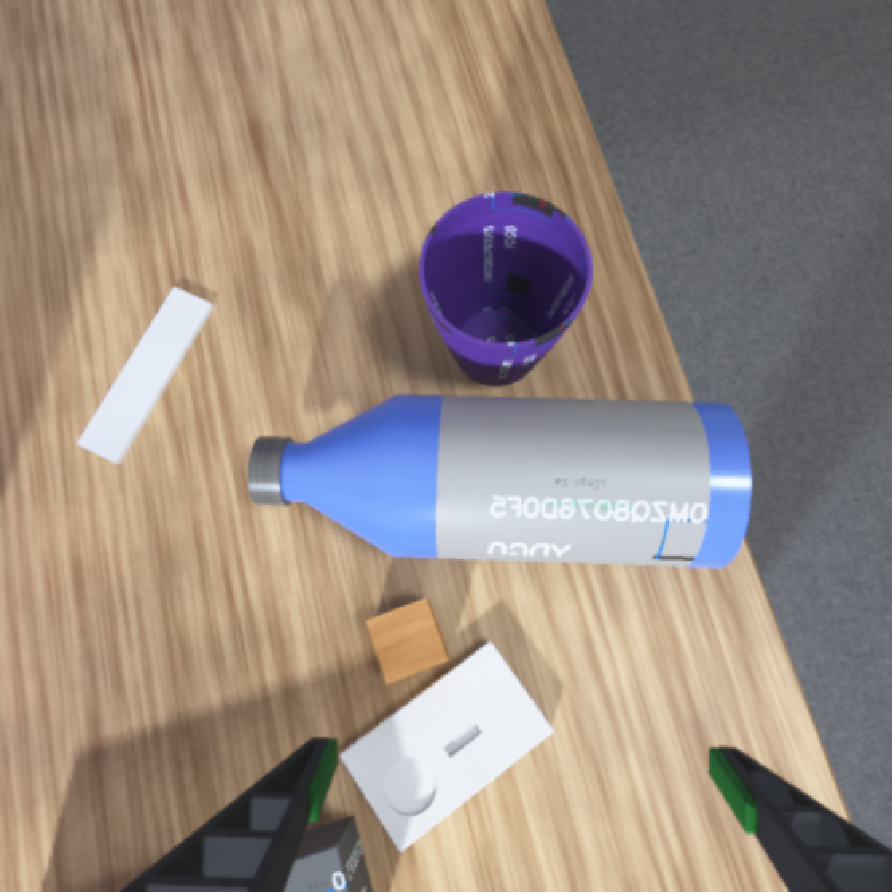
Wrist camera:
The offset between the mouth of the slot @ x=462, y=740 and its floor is 0.004 m.
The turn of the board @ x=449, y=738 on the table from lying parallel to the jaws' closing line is 37 deg.
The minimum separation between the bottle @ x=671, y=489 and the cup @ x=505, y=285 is 0.012 m.
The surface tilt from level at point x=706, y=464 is 1 deg.
